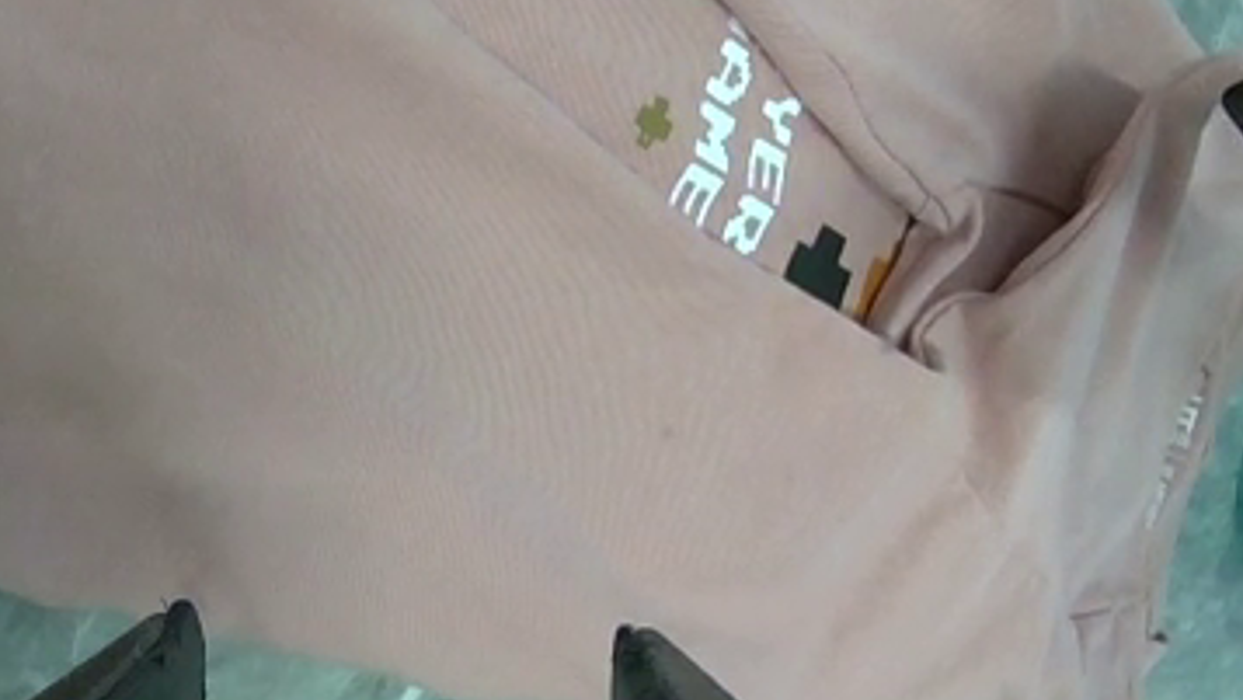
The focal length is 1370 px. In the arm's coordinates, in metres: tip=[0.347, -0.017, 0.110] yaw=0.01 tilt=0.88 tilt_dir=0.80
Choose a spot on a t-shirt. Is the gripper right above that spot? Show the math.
T-shirt: pixel (450, 165)
Spot straight below the gripper: (45, 464)
Offset right in the image ≈ 0.081 m
Offset up in the image ≈ 0.043 m
Image right, in the arm's axes = (cos(yaw), sin(yaw)) = (cos(0.01), sin(0.01)) = (1.000, 0.010)
Image up, in the arm's axes = (-sin(yaw), cos(yaw)) = (-0.010, 1.000)
Move = offset right × image right + offset up × image up = 0.081 × (1.000, 0.010) + 0.043 × (-0.010, 1.000) = (0.081, 0.044) m
Goal = tip + move = (0.347, -0.017) + (0.081, 0.044) = (0.428, 0.027) m
Distance to move = √(0.081² + 0.044²) = 0.092 m
Lined up (within 0.02 m)? 0.092 ≥ 0.02, so no
